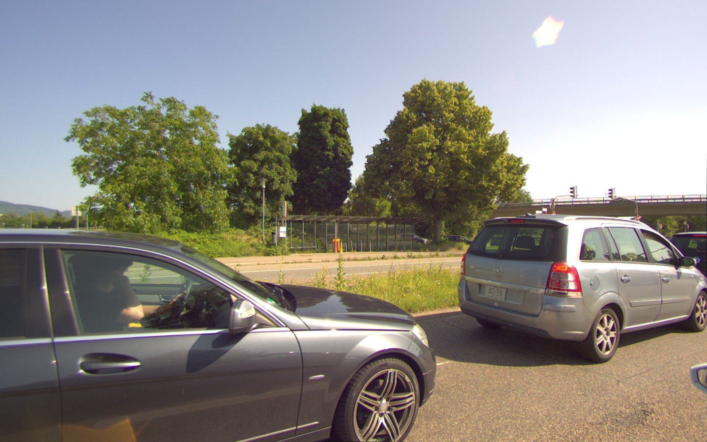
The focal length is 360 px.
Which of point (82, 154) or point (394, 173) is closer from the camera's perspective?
point (82, 154)

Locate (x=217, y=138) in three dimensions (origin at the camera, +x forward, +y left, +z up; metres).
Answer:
(26.02, 9.93, 5.87)

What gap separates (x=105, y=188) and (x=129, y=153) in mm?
2883

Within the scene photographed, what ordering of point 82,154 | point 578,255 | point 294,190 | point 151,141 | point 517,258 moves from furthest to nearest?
1. point 294,190
2. point 151,141
3. point 82,154
4. point 517,258
5. point 578,255

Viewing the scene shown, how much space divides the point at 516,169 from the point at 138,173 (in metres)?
28.5

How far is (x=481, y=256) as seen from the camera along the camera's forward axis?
4701mm

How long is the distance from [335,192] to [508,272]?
32.4m

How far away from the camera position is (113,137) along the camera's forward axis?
2234 cm

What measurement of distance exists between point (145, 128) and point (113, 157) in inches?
209

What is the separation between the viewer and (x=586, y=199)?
63901mm

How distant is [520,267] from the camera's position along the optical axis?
13.7 feet

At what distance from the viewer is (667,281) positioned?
4.92 metres

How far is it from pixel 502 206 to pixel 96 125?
63069 millimetres

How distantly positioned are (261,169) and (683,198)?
2782 inches

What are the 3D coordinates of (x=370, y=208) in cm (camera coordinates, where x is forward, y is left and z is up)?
(4269, -176, 171)

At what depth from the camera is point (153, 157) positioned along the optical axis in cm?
2385

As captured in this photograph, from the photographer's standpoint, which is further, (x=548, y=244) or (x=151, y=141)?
(x=151, y=141)

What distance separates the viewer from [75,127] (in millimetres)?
22226

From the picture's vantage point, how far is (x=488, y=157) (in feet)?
93.4

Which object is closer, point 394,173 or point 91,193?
point 91,193

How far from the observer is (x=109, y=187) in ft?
73.5

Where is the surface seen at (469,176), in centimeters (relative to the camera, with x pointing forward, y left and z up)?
(2779, -871, 349)

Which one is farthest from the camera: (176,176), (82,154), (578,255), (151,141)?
(151,141)
